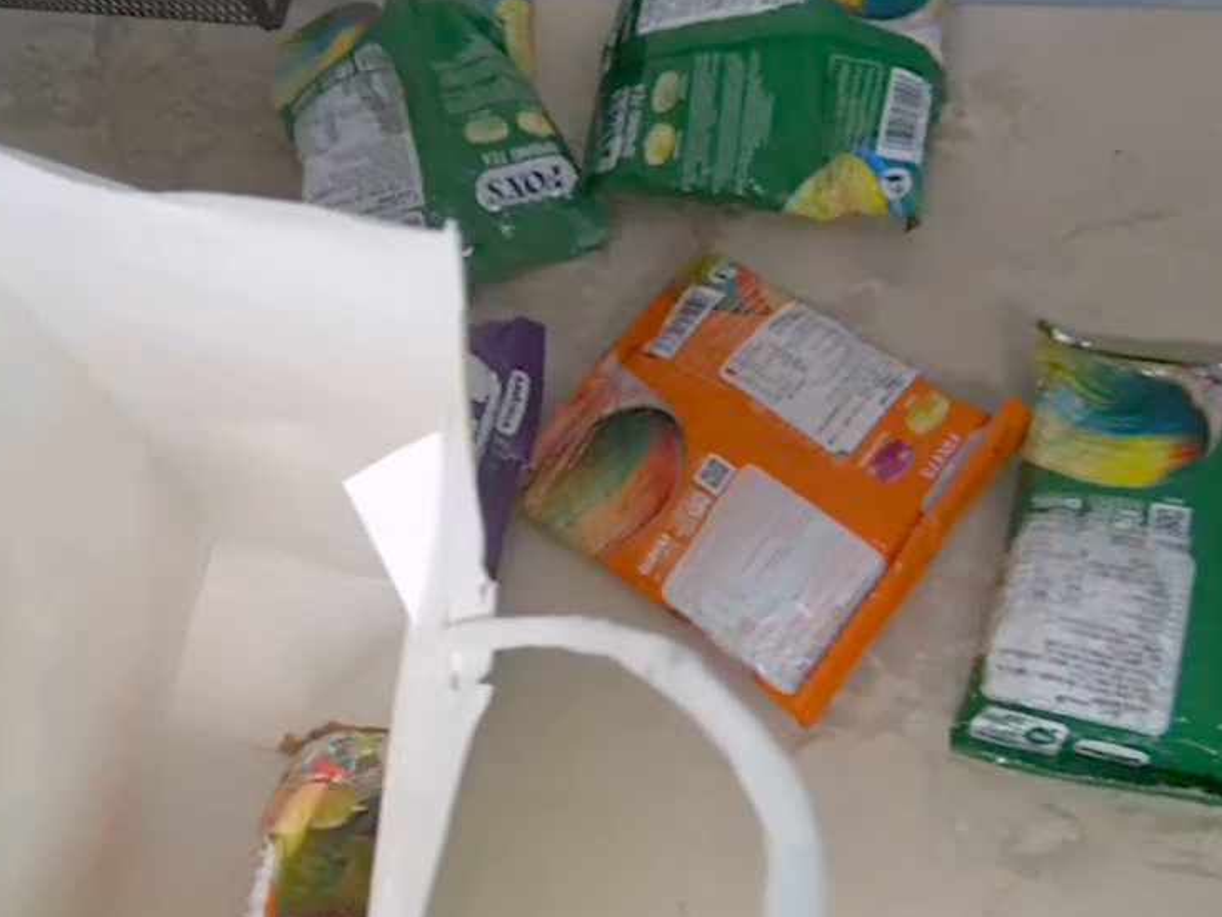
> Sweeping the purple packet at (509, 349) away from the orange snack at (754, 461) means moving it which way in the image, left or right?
Left.
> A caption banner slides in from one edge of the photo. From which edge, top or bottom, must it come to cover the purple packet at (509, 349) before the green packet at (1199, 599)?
Top.
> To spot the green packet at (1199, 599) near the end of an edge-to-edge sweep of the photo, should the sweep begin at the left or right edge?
Left.
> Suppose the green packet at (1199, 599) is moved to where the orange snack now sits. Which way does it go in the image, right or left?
Left.
